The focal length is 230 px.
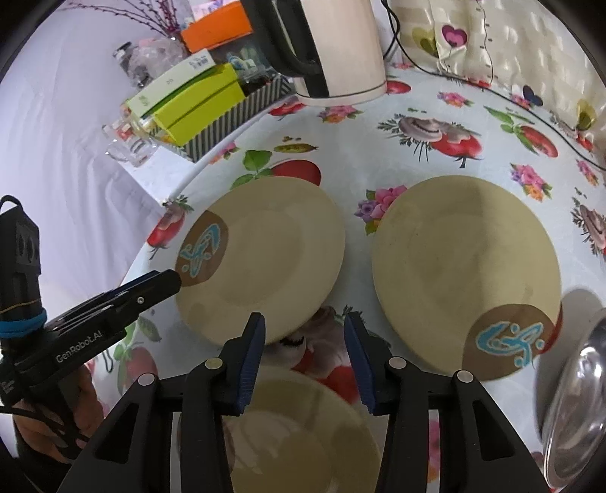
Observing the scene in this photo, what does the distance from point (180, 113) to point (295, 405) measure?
1.303 feet

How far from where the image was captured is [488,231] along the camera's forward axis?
0.427 feet

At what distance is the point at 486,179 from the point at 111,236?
1.187m

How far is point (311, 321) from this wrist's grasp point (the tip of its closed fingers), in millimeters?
25

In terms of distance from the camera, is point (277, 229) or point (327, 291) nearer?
point (327, 291)

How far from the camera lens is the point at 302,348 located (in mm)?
147

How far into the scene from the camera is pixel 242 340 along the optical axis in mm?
91

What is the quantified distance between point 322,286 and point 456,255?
0.095 m

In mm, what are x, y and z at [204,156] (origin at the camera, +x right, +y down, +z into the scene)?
(-150, -156, 314)

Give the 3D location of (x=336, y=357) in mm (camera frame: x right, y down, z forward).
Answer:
(22, 63, 137)

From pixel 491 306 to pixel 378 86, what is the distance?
30.7 centimetres

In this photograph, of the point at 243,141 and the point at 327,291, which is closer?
the point at 327,291

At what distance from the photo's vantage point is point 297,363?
0.469 feet

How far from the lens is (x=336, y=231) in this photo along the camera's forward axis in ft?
0.520

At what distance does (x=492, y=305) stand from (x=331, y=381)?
115 millimetres

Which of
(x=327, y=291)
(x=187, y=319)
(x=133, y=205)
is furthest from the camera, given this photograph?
(x=133, y=205)

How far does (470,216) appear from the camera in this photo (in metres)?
0.139

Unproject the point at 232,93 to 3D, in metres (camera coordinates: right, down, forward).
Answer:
(-0.117, -0.278, 0.310)

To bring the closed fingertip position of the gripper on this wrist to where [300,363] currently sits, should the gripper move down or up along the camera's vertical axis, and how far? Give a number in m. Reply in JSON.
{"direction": "down", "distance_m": 0.032}

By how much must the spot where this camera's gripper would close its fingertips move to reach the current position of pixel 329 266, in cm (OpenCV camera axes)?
(1.6, -3.1, 2.1)

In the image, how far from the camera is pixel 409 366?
0.070 meters

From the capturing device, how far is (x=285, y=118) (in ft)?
0.950

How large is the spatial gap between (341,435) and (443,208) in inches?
6.53

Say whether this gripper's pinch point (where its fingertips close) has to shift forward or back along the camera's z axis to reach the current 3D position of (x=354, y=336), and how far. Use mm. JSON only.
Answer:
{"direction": "back", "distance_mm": 38}

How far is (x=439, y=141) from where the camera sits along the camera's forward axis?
0.193 meters

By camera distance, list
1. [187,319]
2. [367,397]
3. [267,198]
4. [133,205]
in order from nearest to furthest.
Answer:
[367,397]
[187,319]
[267,198]
[133,205]

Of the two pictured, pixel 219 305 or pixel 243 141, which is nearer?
pixel 219 305
